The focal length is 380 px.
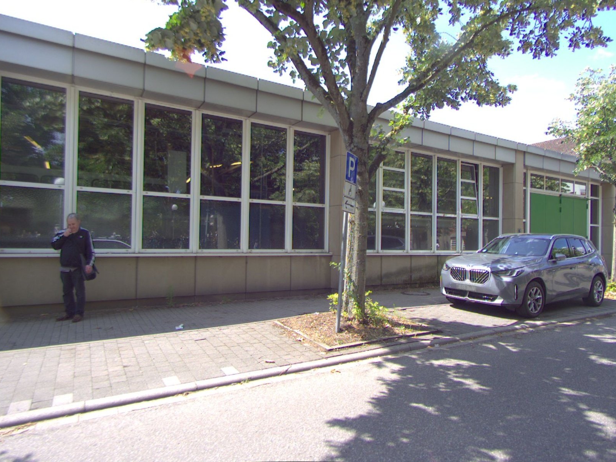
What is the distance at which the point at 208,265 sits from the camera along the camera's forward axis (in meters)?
8.27

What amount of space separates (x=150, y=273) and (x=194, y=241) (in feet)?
3.66

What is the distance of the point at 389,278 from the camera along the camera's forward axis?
1107 centimetres

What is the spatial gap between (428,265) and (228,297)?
654 cm

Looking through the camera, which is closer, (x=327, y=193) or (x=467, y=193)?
(x=327, y=193)

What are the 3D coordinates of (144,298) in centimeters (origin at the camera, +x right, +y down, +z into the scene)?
(-334, 132, 765)

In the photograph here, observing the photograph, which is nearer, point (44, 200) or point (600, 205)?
point (44, 200)

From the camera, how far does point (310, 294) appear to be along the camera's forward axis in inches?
373

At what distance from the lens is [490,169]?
1443cm

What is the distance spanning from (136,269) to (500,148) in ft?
40.0

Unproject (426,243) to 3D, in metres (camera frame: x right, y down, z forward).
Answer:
(4.21, 0.43, 13.65)

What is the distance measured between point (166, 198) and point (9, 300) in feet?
12.5

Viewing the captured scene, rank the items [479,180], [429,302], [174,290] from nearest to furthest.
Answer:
1. [174,290]
2. [429,302]
3. [479,180]

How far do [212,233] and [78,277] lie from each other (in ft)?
12.2

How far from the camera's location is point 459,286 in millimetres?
7951

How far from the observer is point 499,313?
300 inches

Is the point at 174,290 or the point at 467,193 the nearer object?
the point at 174,290

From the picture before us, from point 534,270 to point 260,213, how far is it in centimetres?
642

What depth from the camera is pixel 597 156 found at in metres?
10.7

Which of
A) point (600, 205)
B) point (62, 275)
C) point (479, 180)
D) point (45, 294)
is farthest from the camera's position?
point (600, 205)

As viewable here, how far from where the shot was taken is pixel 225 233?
31.8 feet

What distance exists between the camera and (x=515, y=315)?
7.52m

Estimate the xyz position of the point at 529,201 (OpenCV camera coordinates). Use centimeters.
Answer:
(880, -114, 1526)
